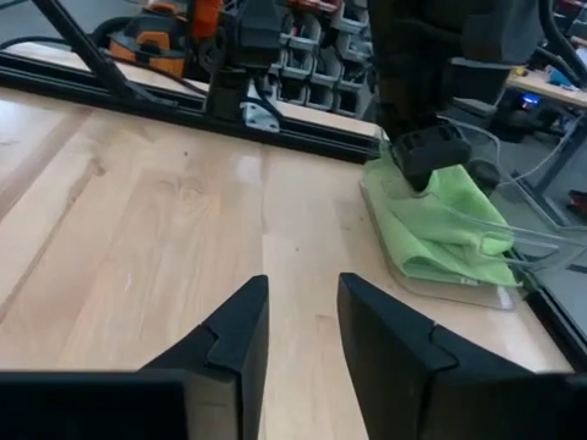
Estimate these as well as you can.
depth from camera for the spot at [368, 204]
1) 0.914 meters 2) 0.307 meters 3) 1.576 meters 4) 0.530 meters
4
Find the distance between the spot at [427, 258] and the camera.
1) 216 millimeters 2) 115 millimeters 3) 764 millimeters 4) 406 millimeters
4
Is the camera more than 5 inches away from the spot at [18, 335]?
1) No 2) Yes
2
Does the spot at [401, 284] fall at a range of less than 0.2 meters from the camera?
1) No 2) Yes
1
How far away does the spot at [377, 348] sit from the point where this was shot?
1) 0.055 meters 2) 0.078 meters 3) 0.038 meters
2
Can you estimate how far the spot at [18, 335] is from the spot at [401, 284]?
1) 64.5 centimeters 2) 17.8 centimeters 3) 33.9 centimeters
3
